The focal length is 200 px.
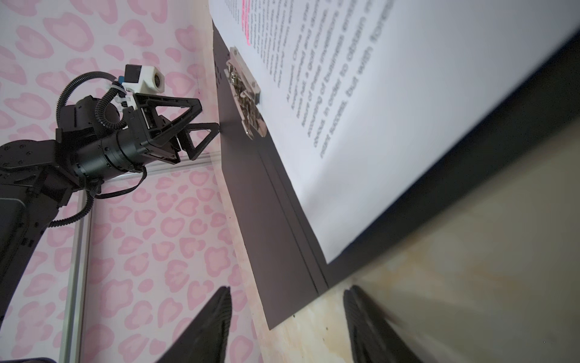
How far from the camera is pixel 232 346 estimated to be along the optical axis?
1.766 feet

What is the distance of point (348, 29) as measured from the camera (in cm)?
6.6

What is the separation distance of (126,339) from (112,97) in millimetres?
540

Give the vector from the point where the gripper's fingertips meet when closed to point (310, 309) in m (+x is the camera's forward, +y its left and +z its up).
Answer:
(0.057, -0.018, -0.039)

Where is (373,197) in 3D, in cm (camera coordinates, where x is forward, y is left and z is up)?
(7.1, -3.0, -0.5)

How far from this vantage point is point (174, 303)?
1.850 ft

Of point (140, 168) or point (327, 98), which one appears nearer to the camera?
point (327, 98)

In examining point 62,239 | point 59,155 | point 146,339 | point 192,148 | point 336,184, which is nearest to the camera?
point 336,184

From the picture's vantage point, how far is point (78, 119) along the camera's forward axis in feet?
1.014

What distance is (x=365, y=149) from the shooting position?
6.9cm

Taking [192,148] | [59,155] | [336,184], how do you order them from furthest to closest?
[192,148] → [59,155] → [336,184]

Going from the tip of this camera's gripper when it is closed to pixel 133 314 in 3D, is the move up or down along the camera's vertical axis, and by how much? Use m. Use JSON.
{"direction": "down", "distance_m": 0.276}

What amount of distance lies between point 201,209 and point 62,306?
0.398m

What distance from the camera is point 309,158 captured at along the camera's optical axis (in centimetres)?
10.4

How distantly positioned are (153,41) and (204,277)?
23.77 inches

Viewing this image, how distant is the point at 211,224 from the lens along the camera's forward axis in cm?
70.4

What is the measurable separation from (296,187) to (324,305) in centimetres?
7.3

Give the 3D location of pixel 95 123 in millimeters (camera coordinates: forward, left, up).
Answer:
(305, 289, 83)

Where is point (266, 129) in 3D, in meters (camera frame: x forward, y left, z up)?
(0.155, 0.016, 0.037)

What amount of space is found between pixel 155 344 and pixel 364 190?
2.237ft

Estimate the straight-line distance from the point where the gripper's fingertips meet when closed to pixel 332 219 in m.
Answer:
0.041

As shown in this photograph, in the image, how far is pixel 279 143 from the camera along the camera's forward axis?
13.5 cm

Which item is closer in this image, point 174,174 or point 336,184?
point 336,184

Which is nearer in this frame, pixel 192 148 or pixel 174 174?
pixel 192 148

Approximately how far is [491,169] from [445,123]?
0.50 inches

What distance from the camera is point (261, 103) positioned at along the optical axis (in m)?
0.150

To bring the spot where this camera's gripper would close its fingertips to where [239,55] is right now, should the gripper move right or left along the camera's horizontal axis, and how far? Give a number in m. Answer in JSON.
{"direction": "left", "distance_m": 0.040}
